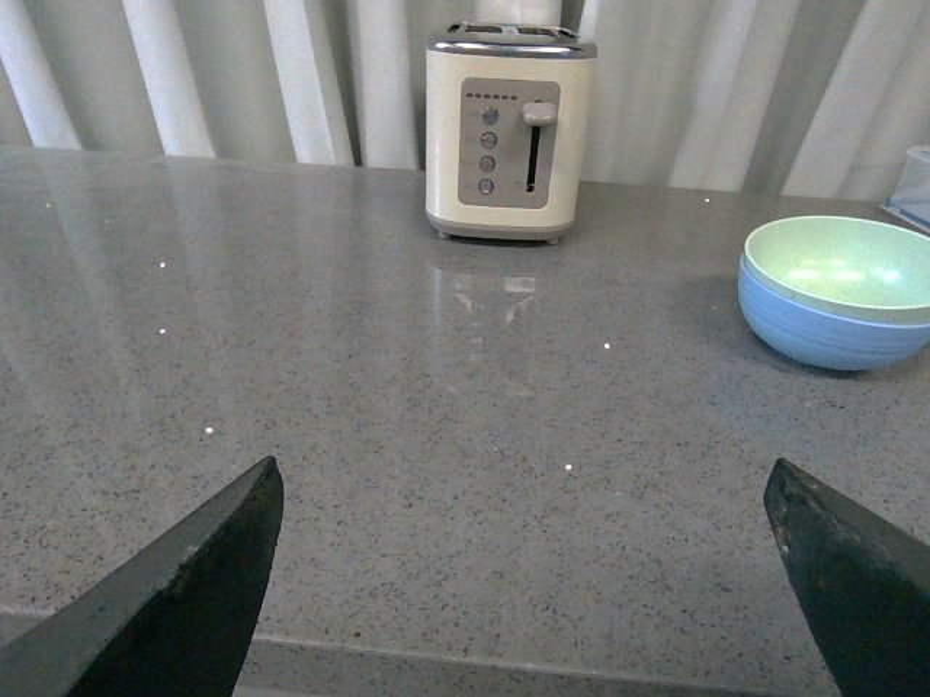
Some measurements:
required lateral move for the blue bowl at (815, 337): right
forward TCP travel left to the blue bowl: 25 centimetres
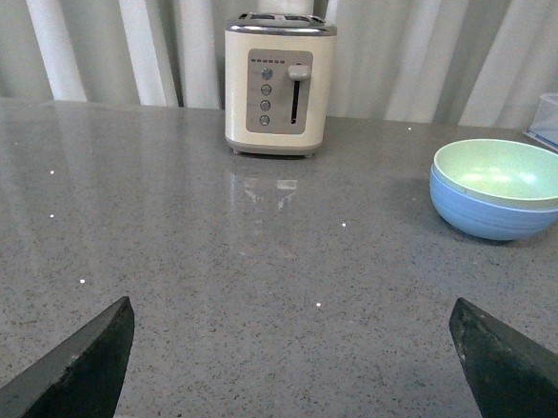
required lateral move for the blue bowl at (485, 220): right
forward TCP travel left to the blue bowl: 25 centimetres
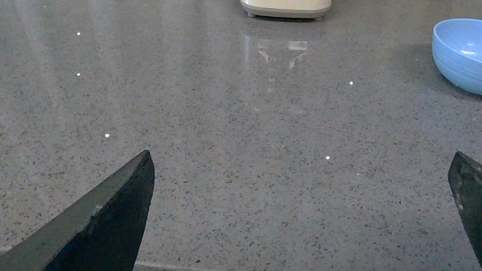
required lateral move for the blue bowl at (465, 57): right
forward TCP travel left to the blue bowl: 26 centimetres
